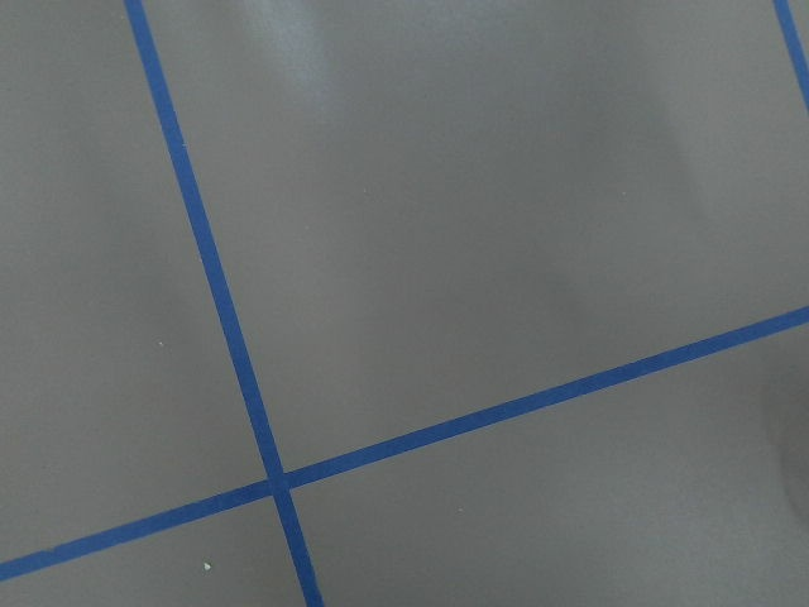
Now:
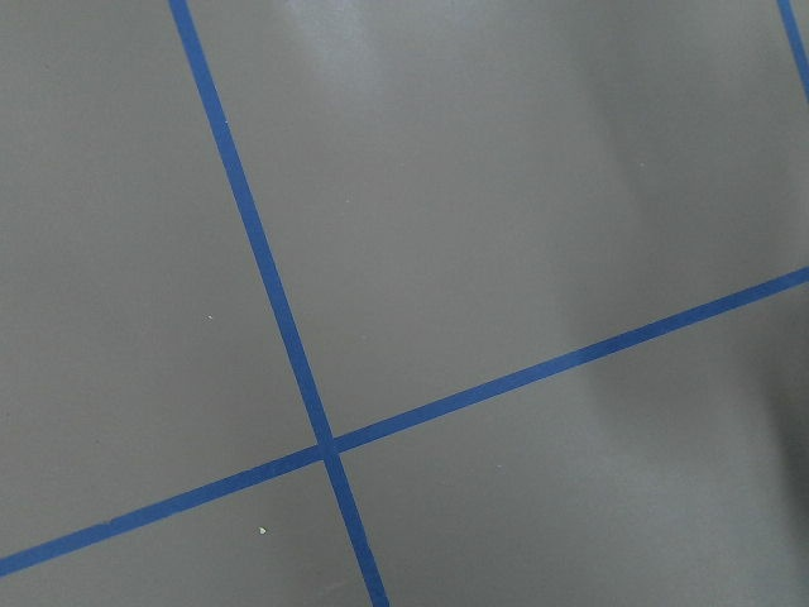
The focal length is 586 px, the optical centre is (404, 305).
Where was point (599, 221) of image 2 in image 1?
[576, 253]
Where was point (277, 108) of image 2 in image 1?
[237, 130]
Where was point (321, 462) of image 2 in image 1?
[271, 497]
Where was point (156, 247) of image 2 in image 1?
[108, 271]
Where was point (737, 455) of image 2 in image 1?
[723, 508]
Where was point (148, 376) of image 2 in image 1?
[96, 402]
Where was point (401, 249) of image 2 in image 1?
[361, 278]
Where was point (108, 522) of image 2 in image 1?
[51, 550]
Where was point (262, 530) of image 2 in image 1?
[207, 566]
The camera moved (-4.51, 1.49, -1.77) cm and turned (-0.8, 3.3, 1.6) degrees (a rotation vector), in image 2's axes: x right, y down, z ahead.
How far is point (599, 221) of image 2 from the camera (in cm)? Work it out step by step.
Same point in image 1: (576, 253)
Lens distortion: small
With the camera's turn undone = (576, 253) rotated by (0.8, -3.3, -1.6) degrees = (539, 241)
Parallax in x = 539 − 599 = -60 px
Pixels from centre = 539 − 404 = 135 px
Depth = (focal length × move right − pixels from centre × move ahead) ÷ parallax = (586 × (-4.51) − 135 × (-1.77)) ÷ (-60) = (-2642.86 − (-238.95)) ÷ (-60) = -2403.91 ÷ (-60) = 40.1 cm
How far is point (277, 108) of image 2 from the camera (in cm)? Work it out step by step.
Same point in image 1: (237, 130)
Lens distortion: small
With the camera's turn undone = (237, 130) rotated by (0.8, -3.3, -1.6) degrees = (194, 123)
Parallax in x = 194 − 277 = -83 px
Pixels from centre = 194 − 404 = -210 px
Depth = (focal length × move right − pixels from centre × move ahead) ÷ parallax = (586 × (-4.51) − (-210) × (-1.77)) ÷ (-83) = (-2642.86 − 371.7) ÷ (-83) = -3014.56 ÷ (-83) = 36.3 cm
